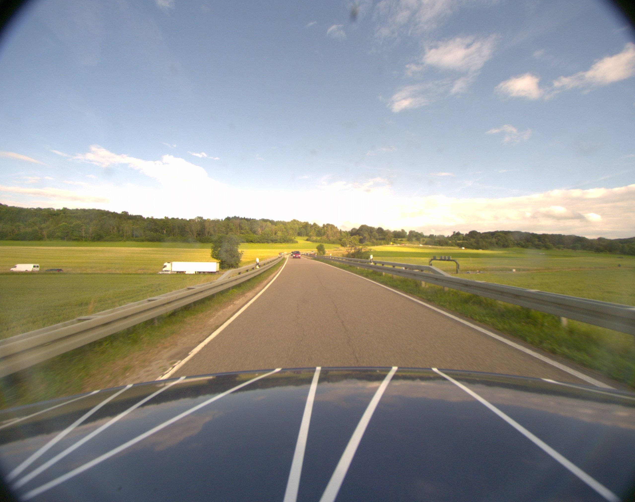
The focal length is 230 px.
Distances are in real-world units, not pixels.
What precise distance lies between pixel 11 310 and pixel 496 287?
6594 cm

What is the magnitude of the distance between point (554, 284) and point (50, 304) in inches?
3042

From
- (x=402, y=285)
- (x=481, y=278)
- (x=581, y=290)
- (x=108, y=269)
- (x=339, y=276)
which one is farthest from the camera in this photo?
(x=108, y=269)

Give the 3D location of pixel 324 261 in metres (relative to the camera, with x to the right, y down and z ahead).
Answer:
(1.11, 1.52, 34.19)

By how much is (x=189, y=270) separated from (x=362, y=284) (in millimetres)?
75400

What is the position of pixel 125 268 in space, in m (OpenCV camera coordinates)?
(-63.76, 5.80, 75.47)

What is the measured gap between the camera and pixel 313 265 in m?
25.2

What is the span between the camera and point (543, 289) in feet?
119

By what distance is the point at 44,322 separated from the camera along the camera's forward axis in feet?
63.5

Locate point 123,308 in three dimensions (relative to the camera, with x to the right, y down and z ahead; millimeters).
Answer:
(-21802, 6430, 25407)

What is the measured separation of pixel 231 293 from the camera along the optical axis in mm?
8698

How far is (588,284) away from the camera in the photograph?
40.7 metres

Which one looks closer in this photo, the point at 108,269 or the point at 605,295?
the point at 605,295

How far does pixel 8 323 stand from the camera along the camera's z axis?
19.3m

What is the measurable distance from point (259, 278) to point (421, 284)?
355 inches

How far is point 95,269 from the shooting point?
75.0 m

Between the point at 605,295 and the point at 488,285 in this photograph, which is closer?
the point at 605,295

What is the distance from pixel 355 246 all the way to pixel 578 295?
3525 cm

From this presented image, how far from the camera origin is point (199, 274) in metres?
61.2

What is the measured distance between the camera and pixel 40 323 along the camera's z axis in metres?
18.9

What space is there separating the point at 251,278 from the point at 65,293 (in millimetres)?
43865

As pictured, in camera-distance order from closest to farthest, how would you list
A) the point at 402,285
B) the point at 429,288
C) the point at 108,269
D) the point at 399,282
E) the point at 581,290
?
the point at 429,288 < the point at 402,285 < the point at 399,282 < the point at 581,290 < the point at 108,269

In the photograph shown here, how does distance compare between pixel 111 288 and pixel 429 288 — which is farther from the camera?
pixel 111 288
